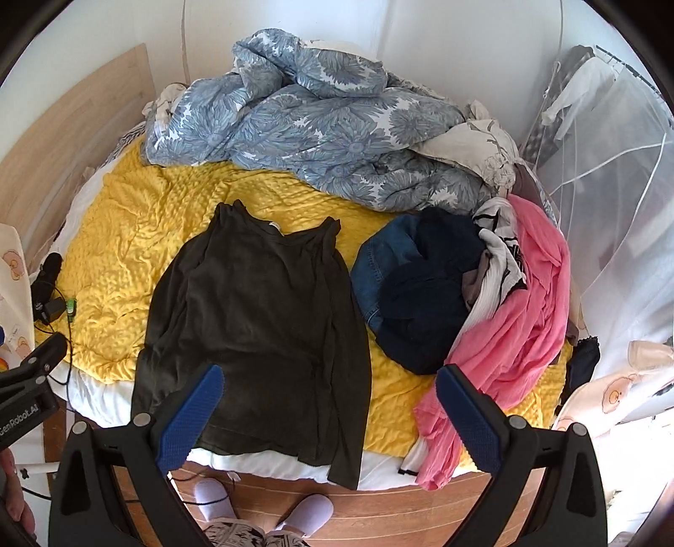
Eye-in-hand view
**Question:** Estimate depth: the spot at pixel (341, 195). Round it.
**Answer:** 61 cm

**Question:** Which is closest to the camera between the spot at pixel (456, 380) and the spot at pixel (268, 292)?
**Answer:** The spot at pixel (456, 380)

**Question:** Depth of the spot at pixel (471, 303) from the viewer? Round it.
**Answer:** 44 cm

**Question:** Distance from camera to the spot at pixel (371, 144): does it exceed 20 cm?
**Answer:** Yep

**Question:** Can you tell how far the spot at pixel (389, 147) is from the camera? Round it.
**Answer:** 53 cm

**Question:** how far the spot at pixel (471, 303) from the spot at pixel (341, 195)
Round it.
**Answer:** 39 cm

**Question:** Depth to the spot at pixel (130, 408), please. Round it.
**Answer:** 36 cm

